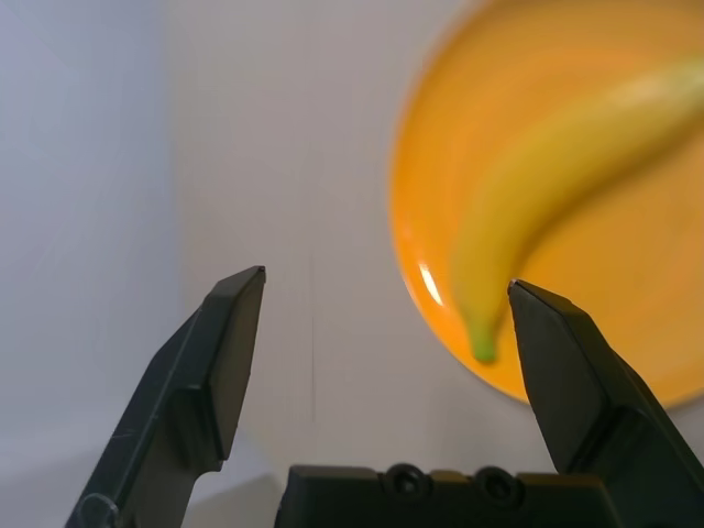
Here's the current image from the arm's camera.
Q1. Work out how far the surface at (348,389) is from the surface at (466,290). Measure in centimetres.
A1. 19.7 centimetres

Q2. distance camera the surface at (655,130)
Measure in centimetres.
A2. That's 15.7 centimetres.

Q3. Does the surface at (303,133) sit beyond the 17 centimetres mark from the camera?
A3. Yes.

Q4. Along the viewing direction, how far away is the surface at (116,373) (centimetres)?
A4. That's 72.2 centimetres.

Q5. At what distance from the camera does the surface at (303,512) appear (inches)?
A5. Close to 2.2 inches.

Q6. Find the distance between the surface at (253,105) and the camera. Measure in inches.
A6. 17.3 inches, roughly.

